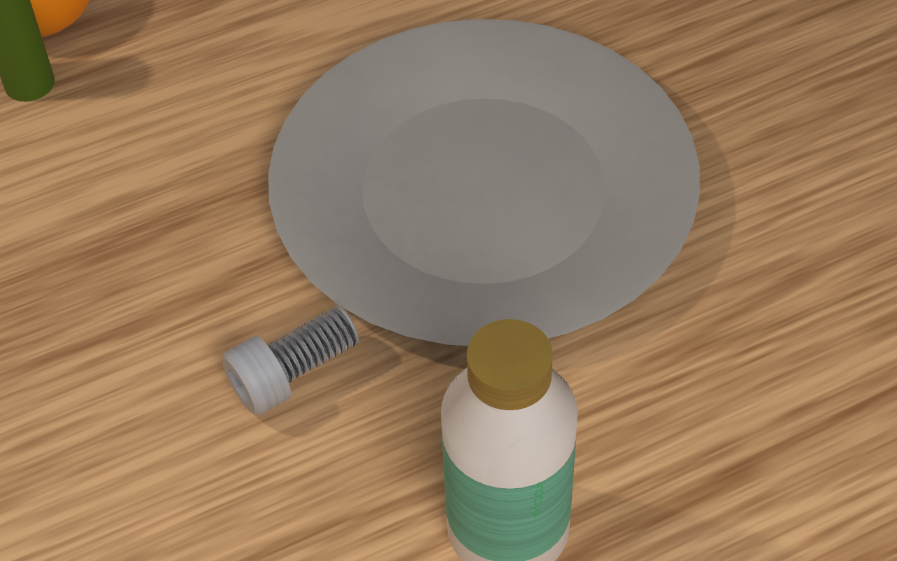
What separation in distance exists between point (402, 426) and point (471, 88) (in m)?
0.197

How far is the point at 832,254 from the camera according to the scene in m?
0.733

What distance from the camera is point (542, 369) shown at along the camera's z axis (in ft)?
1.806

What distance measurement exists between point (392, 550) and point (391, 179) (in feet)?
0.642

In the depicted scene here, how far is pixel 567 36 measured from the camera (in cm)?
80.0

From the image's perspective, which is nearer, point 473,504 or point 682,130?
point 473,504

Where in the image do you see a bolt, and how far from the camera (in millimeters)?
(286, 359), 678 millimeters

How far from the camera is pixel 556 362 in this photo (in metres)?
0.701

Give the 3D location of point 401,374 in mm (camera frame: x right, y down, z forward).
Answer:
(-21, 41, 699)

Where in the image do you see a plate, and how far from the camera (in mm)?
(483, 180), 760 mm

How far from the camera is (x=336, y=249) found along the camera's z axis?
0.727 meters

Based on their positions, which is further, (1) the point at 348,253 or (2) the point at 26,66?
(2) the point at 26,66

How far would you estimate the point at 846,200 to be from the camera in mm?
752

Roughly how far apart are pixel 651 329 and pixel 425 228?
0.381 feet

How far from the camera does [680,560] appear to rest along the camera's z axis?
64.1 centimetres

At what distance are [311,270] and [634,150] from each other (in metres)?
0.168

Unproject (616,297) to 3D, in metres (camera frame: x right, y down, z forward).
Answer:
(0.074, 0.008, 0.702)

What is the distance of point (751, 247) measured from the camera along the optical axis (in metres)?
0.737

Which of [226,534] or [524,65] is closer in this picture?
[226,534]
